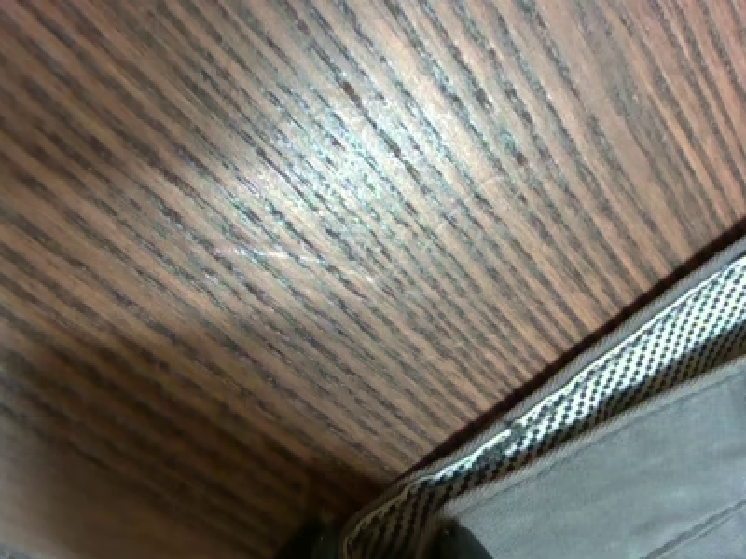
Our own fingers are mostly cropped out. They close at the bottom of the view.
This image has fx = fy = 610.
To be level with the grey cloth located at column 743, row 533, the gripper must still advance 3 cm.
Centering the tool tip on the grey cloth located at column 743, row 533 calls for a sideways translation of 8 cm right.
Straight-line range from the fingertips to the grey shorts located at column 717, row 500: 7 cm.
